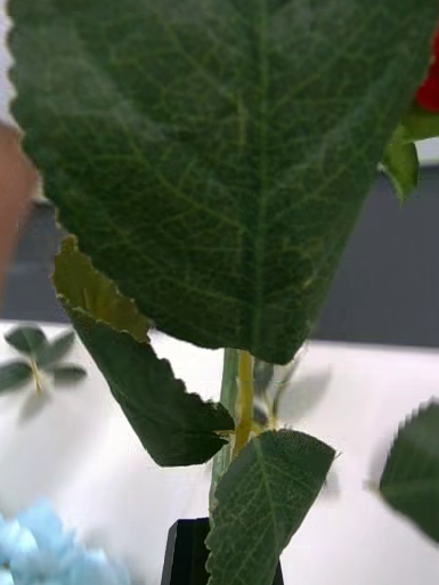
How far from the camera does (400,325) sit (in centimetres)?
130.5

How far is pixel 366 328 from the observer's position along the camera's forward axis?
4.383 ft

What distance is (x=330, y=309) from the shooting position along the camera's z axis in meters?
1.430

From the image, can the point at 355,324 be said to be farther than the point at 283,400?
Yes

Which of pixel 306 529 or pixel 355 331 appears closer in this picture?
pixel 306 529

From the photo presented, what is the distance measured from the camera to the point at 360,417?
1.091ft

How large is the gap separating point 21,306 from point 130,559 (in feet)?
6.107

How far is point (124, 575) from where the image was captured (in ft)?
0.894

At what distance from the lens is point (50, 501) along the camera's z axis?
0.359 metres

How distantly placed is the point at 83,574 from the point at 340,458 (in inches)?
7.17

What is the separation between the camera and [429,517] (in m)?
0.265

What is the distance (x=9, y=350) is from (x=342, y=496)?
40.7 centimetres

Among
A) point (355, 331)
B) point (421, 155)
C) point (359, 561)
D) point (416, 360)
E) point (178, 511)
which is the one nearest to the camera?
point (359, 561)

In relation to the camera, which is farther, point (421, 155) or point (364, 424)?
point (421, 155)

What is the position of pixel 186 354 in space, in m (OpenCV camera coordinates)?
(-0.032, 0.060, 0.435)

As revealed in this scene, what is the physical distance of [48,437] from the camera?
16.10 inches

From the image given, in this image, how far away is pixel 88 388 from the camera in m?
0.441

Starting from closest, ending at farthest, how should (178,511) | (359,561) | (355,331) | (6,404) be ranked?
(359,561) < (178,511) < (6,404) < (355,331)

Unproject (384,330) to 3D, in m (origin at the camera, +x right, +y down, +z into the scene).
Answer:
(0.483, 0.111, 1.313)

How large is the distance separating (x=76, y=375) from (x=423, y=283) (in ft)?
4.014

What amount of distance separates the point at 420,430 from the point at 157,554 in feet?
0.640

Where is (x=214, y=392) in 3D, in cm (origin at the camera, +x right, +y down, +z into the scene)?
(-0.4, 8.8, 39.0)

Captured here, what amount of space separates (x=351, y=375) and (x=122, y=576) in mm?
220
